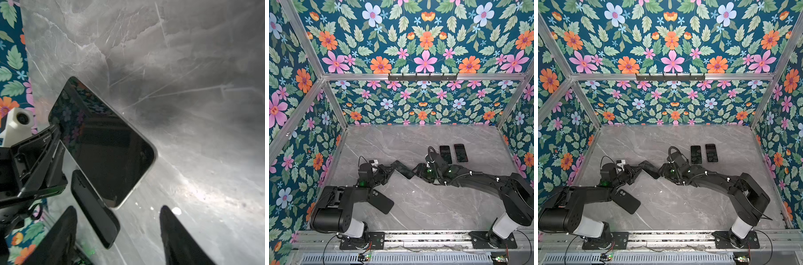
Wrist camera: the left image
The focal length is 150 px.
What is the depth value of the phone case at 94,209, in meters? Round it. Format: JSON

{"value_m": 0.31}

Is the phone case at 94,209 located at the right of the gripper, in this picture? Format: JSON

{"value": false}

